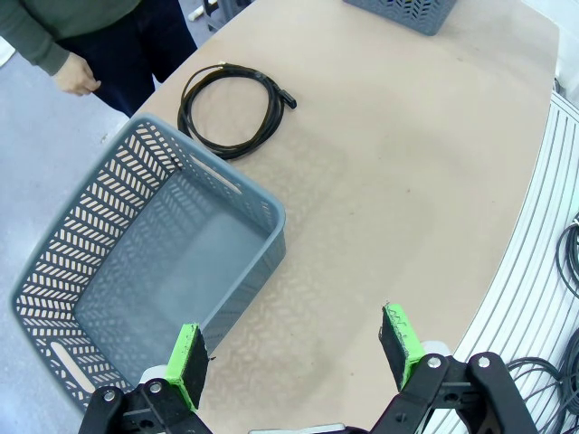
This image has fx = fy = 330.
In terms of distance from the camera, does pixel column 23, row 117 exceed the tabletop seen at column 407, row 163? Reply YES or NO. YES
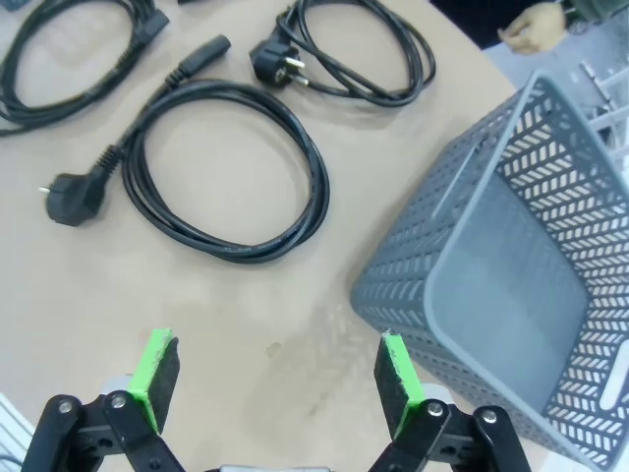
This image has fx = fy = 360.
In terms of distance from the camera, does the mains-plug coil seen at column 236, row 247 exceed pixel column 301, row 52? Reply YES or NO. NO
